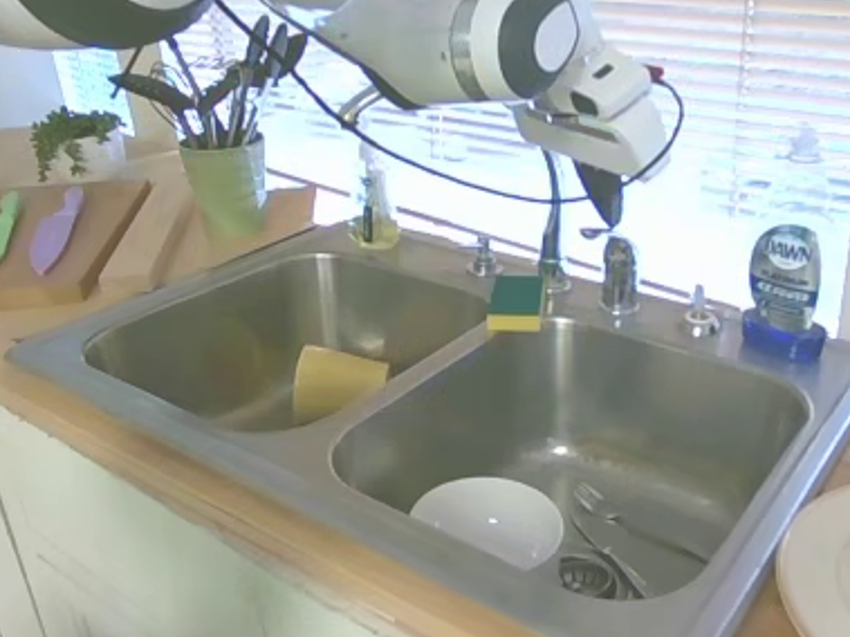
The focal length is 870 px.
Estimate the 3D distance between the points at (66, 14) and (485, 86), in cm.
39.4
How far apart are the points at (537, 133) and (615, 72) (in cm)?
15.3
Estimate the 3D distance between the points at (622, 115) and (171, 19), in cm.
48.3
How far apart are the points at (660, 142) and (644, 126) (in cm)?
2.5
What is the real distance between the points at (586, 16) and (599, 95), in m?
0.073
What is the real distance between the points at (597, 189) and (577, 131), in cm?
7.9
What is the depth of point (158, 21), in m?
0.381
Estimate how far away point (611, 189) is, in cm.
91.4
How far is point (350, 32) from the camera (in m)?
0.693
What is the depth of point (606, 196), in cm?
91.8
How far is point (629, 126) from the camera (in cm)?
79.5
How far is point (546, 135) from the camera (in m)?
0.919
